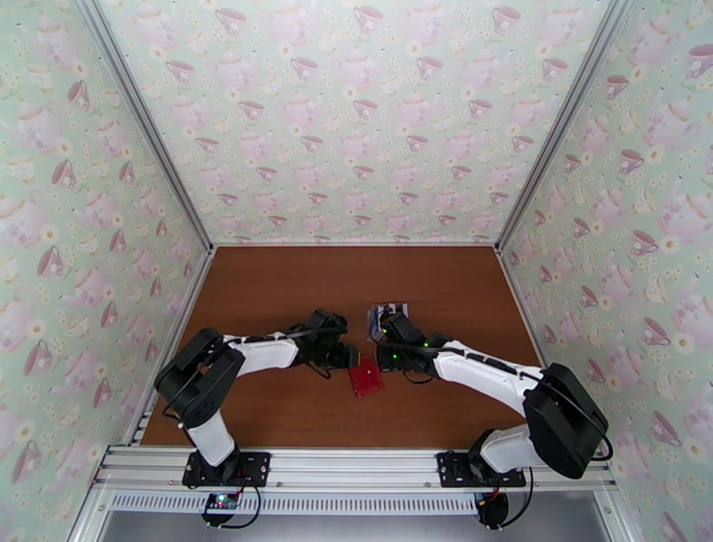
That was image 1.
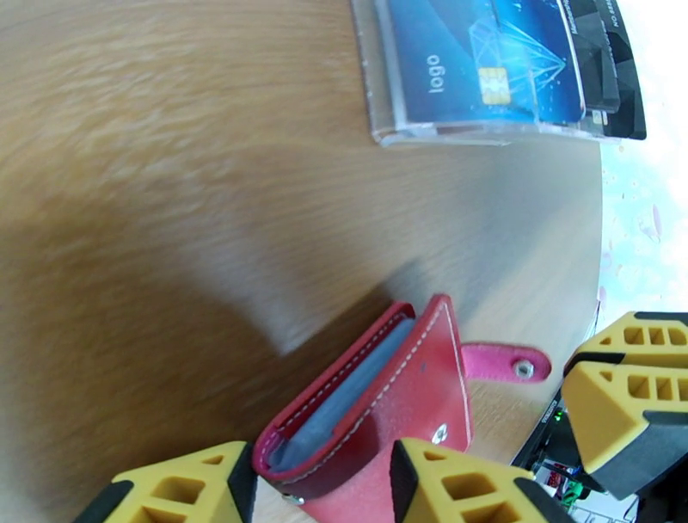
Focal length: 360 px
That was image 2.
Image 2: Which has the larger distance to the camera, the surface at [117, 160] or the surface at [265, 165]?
The surface at [265, 165].
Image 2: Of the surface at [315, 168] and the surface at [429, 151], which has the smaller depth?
The surface at [315, 168].
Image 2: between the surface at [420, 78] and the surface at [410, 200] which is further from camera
The surface at [410, 200].
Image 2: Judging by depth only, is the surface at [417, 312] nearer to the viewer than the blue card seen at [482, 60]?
No.
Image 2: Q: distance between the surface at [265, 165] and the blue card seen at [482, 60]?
6.5 cm.
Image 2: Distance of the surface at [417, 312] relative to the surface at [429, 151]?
5.6 cm.
